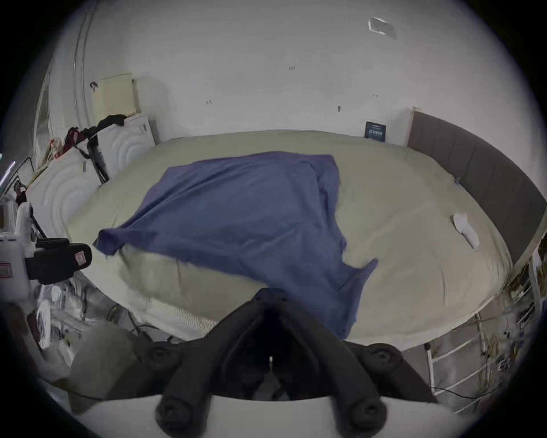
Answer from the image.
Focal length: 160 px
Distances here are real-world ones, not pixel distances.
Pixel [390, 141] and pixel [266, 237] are 1.357 m apart.
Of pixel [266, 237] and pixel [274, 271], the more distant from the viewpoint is pixel [266, 237].
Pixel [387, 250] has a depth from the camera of 0.262 m.
